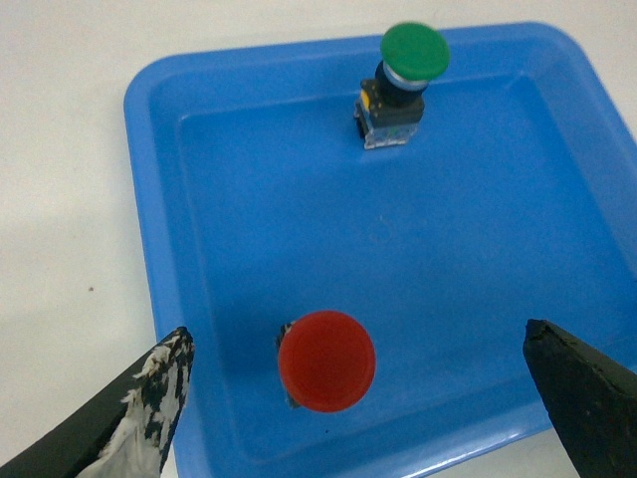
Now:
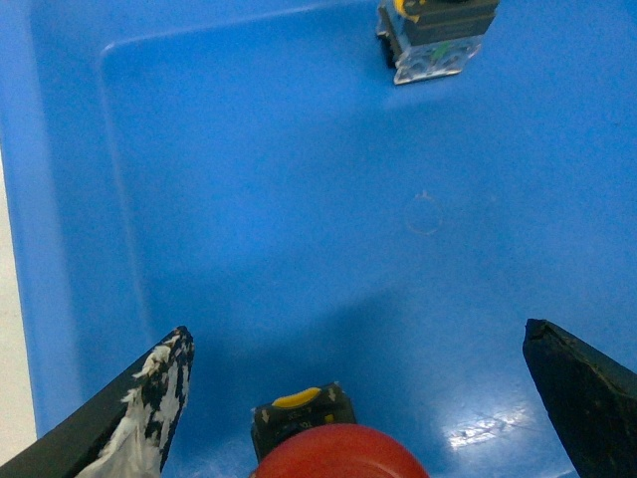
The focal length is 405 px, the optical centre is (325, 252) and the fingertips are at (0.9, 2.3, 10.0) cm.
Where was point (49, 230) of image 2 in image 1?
[162, 232]
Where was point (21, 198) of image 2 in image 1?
[146, 211]
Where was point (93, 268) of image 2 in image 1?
[182, 258]
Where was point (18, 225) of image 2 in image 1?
[145, 229]
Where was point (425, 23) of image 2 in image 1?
[381, 117]
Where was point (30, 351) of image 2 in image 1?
[156, 322]
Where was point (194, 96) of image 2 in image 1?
[236, 151]
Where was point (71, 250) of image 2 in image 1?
[173, 245]
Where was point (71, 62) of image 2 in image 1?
[165, 127]
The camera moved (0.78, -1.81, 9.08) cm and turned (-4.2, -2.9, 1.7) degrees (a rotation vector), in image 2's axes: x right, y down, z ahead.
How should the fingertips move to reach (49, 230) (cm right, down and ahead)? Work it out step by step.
Match in image 1: (162, 232)
Lens distortion: small
With the camera's turn undone = (162, 232) rotated by (4.2, 2.9, -1.7) degrees = (184, 207)
Disparity in x = 184 - 49 = 135 px
Pixels from centre = 184 - 325 = -141 px
Depth = (focal length * move right - pixels from centre * move ahead) / disparity = (405 * 0.78 - (-141) * 9.08) / 135 = (315.9 - (-1280.28)) / 135 = 1596.18 / 135 = 11.8 cm
Right of the camera = (x - centre x) * depth / focal length = (49 - 325) * 11.8 / 405 = -8.0 cm
Down from the camera = (y - centre y) * depth / focal length = (230 - 252) * 11.8 / 405 = -0.6 cm
Offset = (right, down, depth) - fingertips = (-8.0, -0.6, 11.8) - (0.9, 2.3, 10.0) = (-8.9, -2.9, 1.8) cm
Between the fingers? no
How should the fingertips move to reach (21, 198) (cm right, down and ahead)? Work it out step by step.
Match in image 1: (146, 211)
Lens distortion: small
With the camera's turn undone = (146, 211) rotated by (4.2, 2.9, -1.7) degrees = (167, 187)
Disparity in x = 167 - 21 = 146 px
Pixels from centre = 167 - 325 = -158 px
Depth = (focal length * move right - pixels from centre * move ahead) / disparity = (405 * 0.78 - (-158) * 9.08) / 146 = (315.9 - (-1434.64)) / 146 = 1750.54 / 146 = 12.0 cm
Right of the camera = (x - centre x) * depth / focal length = (21 - 325) * 12.0 / 405 = -9.0 cm
Down from the camera = (y - centre y) * depth / focal length = (198 - 252) * 12.0 / 405 = -1.6 cm
Offset = (right, down, depth) - fingertips = (-9.0, -1.6, 12.0) - (0.9, 2.3, 10.0) = (-9.9, -3.9, 2.0) cm
Between the fingers? no
